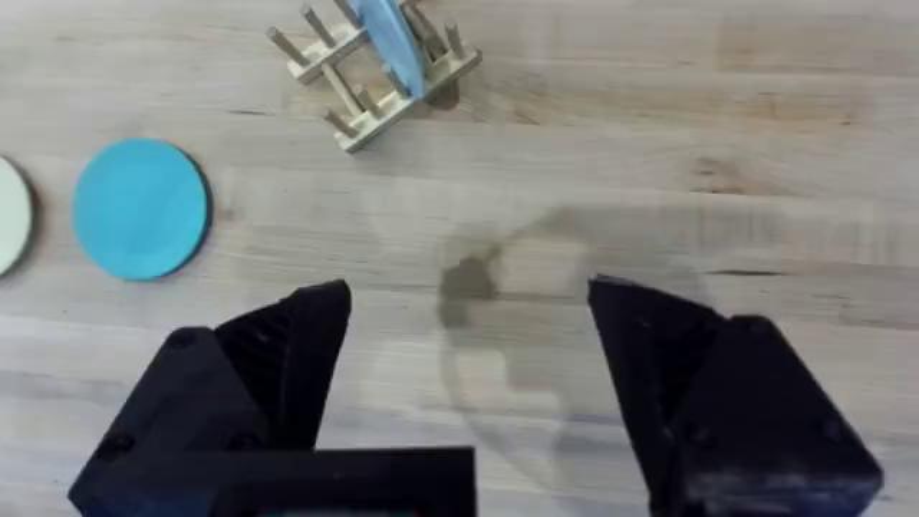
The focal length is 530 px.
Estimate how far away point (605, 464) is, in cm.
39.8
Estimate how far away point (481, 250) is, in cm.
40.8
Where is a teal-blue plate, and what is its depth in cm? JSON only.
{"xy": [140, 208], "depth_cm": 43.0}
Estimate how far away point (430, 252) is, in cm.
41.2
